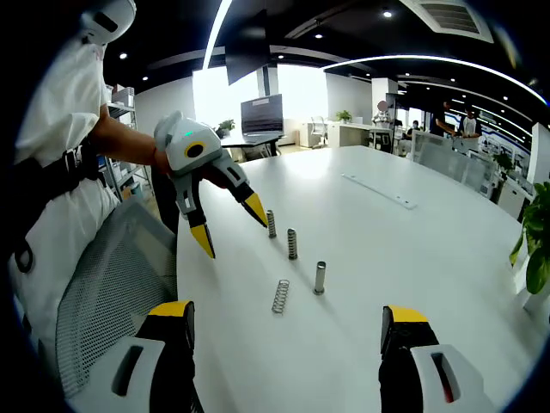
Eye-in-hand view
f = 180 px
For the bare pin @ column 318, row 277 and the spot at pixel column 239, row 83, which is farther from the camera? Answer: the spot at pixel column 239, row 83
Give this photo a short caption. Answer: Grippers at a white office table
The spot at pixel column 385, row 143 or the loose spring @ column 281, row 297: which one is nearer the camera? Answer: the loose spring @ column 281, row 297
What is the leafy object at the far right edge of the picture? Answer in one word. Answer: Plant
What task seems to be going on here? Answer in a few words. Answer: Putting springs onto upright pins
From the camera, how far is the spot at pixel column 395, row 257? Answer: 28.9 centimetres
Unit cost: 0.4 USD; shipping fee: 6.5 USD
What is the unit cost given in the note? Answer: The unit cost is 0.4 USD.
